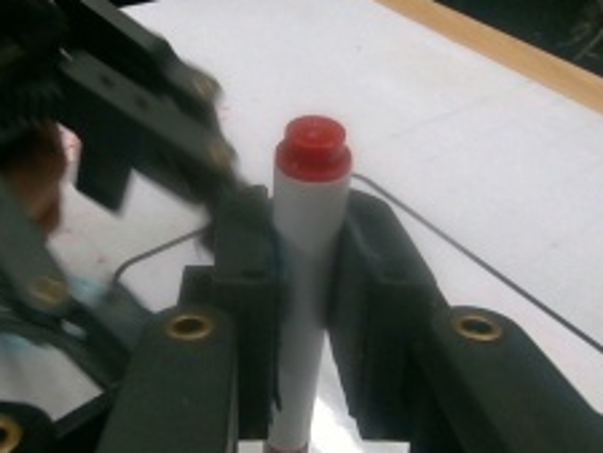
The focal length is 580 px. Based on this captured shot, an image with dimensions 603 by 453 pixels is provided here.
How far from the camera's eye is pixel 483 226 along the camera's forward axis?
12.78 inches

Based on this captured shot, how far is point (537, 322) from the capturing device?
271 mm

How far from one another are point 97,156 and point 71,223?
123 mm

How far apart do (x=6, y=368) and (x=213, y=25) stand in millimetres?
348

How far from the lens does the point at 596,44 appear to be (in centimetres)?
173.1

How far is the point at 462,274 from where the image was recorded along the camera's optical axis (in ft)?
0.951

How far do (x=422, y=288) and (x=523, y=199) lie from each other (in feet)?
0.962

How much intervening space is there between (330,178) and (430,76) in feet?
1.292

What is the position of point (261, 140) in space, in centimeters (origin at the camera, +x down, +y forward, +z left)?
(-5.4, 36.5, 2.6)

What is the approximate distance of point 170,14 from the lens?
0.493 metres

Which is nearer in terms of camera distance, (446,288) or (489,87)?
(446,288)

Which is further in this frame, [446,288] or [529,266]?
[529,266]

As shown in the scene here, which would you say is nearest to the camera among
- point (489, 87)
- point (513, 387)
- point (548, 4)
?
point (513, 387)

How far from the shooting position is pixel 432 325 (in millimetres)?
73

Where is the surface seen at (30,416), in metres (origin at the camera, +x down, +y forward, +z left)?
(0.020, 0.058, 0.028)

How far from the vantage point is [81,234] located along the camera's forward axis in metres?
0.286

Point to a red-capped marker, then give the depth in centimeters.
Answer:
(301, 301), 9.5 centimeters

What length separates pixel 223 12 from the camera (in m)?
0.505
